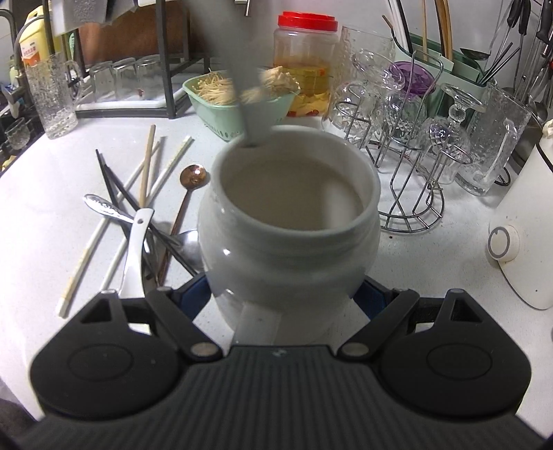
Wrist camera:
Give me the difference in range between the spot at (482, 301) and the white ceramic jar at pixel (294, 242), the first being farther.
Approx. 11.1 centimetres.
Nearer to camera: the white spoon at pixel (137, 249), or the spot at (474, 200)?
The white spoon at pixel (137, 249).
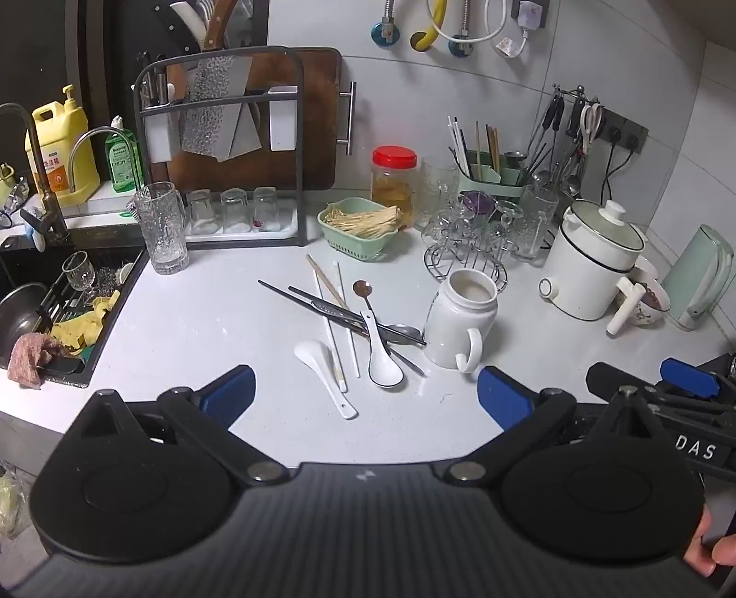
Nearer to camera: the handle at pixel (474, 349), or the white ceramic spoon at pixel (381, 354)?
The handle.
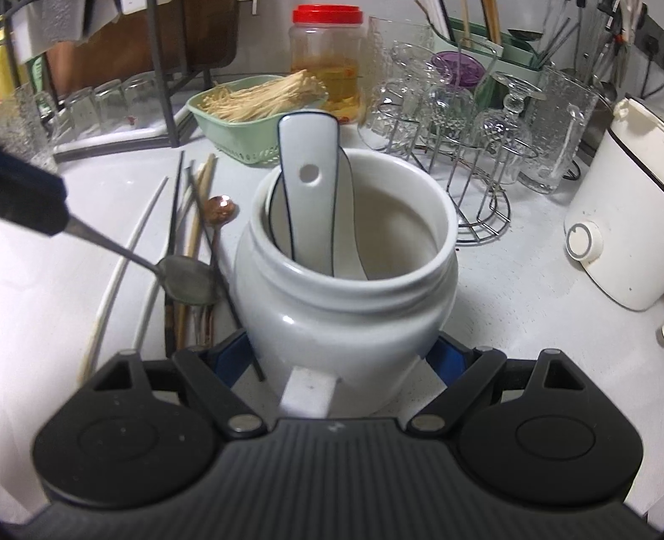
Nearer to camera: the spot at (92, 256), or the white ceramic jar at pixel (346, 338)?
The white ceramic jar at pixel (346, 338).
